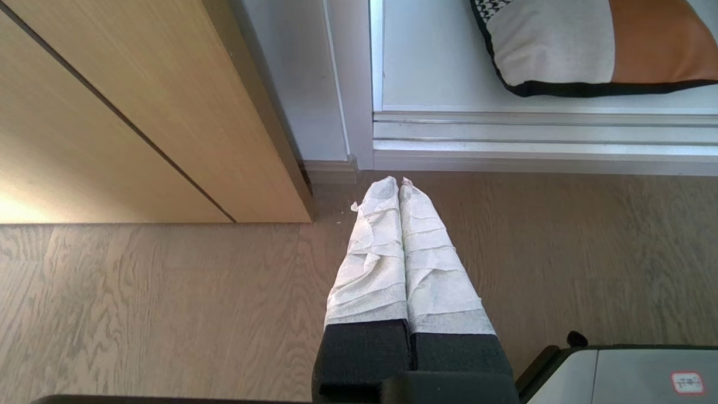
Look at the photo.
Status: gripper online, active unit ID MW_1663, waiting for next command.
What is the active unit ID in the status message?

The active unit ID is MW_1663.

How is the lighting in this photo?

It is lit unevenly, with a bright glow on the wooden panel at the left and darker shadow on parts of the floor.

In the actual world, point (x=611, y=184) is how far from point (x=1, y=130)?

Around 1008 millimeters

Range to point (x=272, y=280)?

Around 729 millimeters

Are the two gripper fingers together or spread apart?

Together

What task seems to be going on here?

No clear task is visible; the empty gripper is just pointing down at the wooden floor near a cabinet and a door frame.

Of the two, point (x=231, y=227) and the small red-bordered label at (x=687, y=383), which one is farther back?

Point (x=231, y=227)

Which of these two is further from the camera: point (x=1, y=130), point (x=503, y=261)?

Point (x=503, y=261)

